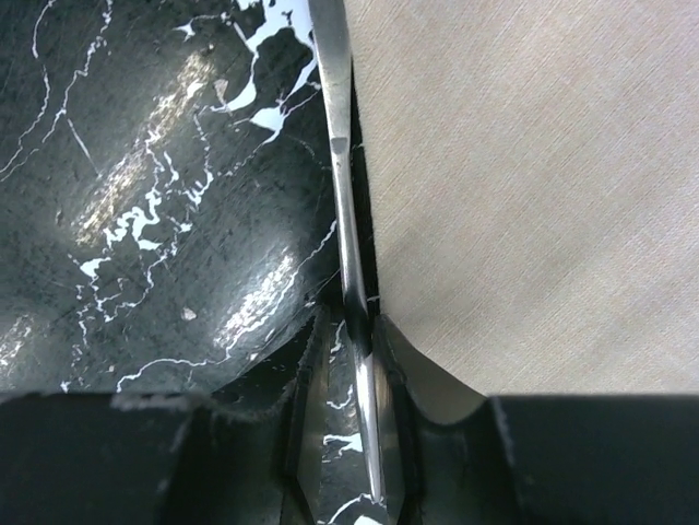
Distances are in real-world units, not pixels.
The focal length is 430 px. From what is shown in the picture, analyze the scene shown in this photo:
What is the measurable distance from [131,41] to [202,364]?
0.359 ft

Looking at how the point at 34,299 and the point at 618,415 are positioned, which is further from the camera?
the point at 34,299

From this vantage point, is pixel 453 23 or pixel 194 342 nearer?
pixel 453 23

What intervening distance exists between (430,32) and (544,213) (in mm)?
65

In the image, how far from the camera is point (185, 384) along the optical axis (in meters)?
0.163

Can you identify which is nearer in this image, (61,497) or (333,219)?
(61,497)

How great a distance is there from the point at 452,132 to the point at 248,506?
0.359 feet

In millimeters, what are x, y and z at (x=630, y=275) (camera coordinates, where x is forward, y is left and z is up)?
(144, -94, -3)

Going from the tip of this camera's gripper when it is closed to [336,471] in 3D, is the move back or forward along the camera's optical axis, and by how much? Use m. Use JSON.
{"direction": "forward", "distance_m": 0.027}

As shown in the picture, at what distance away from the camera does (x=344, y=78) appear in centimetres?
12.4

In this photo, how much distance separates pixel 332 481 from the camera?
17.7 centimetres

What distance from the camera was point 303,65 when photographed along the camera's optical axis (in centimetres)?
12.7

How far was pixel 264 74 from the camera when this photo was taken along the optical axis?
128 millimetres

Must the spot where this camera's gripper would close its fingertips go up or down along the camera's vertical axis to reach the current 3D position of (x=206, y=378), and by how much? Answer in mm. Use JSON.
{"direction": "down", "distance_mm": 23}

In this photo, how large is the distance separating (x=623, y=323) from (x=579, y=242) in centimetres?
3.6

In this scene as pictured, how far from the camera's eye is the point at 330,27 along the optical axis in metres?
0.122

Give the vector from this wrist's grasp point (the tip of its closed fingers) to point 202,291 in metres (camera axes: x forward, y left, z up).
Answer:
(0.001, 0.052, 0.011)

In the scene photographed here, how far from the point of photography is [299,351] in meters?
0.104

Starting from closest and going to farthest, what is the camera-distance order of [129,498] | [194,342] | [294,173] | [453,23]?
[129,498] < [453,23] < [294,173] < [194,342]

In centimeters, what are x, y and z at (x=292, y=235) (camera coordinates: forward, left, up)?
(14.4, 2.1, 1.1)

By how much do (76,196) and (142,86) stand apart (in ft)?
0.141

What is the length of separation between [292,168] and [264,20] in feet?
0.141

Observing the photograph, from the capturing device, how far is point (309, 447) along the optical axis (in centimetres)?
7.5

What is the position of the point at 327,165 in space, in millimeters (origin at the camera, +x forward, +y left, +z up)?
(136, 9, 32)

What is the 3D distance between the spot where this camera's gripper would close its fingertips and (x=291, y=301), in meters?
0.022

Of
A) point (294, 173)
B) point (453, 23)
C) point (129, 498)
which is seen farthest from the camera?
point (294, 173)

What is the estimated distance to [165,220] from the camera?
14.2cm
